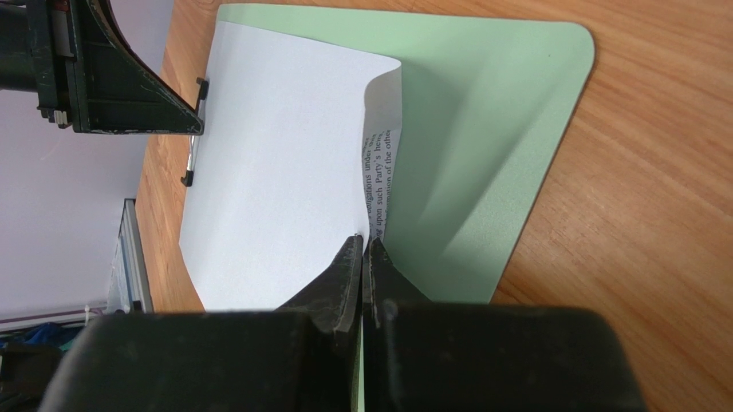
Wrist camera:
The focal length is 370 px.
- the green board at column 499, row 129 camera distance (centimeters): 12
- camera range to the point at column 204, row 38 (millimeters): 349
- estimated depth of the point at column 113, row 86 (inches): 11
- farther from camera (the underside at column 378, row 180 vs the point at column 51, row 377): point at column 51, row 377
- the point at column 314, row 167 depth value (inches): 8
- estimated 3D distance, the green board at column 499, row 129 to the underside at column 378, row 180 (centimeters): 5
